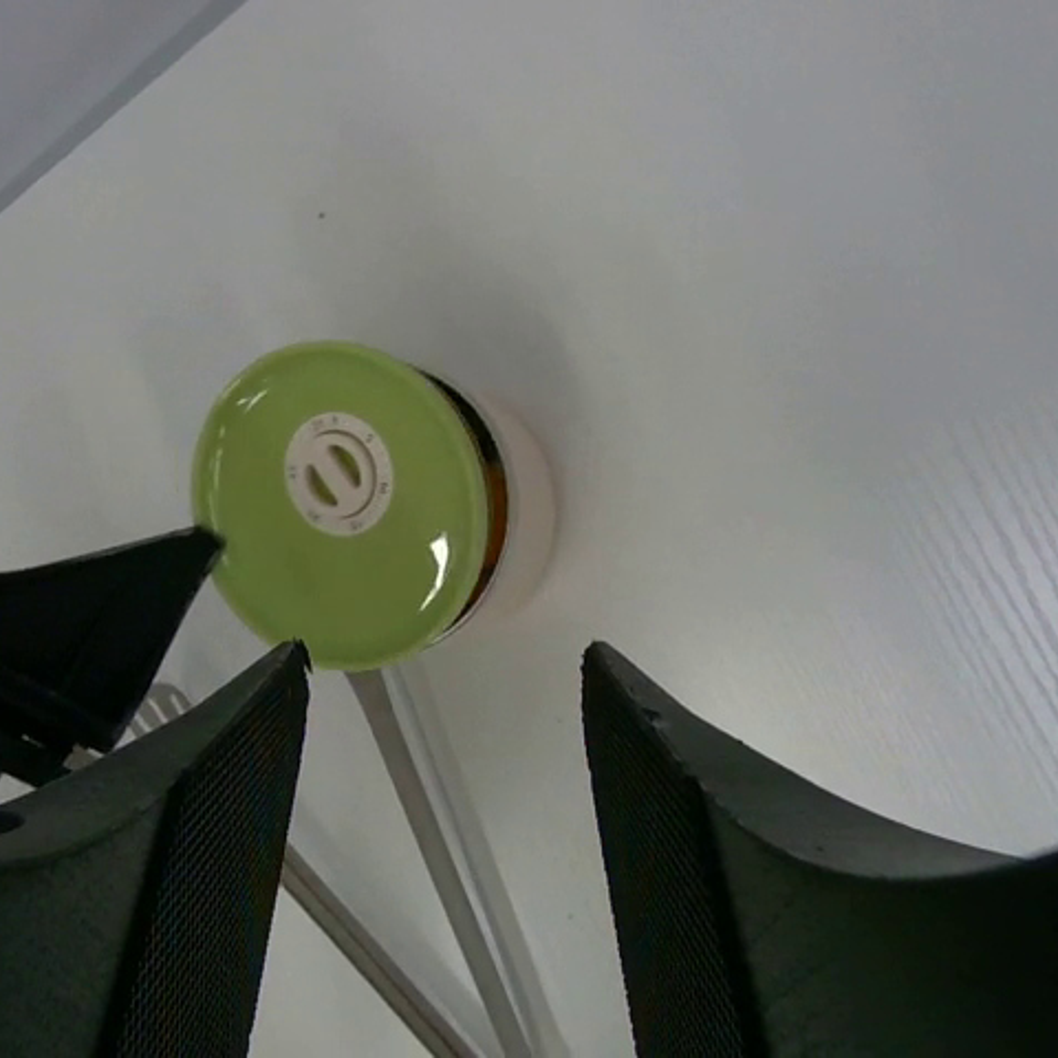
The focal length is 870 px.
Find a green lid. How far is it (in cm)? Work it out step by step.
Location: (336, 474)
Edges: (294, 348), (391, 659)
Apparent size = √((391 - 294)² + (659 - 348)²) = 326 px
Physical size ≈ 11.3 cm
Depth = focal length × physical size / apparent size = 870 × 11.3 / 326 = 30.2 cm
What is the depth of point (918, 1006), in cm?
4.9
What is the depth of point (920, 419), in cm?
31.6
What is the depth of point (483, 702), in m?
0.383
